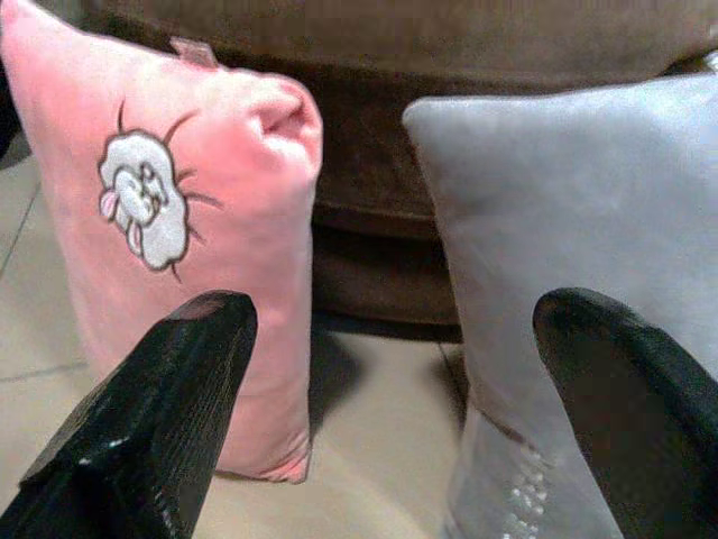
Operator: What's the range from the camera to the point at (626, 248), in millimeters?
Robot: Roughly 231 mm.
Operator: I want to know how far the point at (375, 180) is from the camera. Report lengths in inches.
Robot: Around 13.9 in.
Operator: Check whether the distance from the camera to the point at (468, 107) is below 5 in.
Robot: No
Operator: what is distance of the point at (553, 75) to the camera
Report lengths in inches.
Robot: Depth: 11.3 in.
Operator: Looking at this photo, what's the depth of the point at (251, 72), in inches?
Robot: It's 12.2 in away.
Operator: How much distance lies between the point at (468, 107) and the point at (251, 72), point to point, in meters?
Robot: 0.158 m or so.
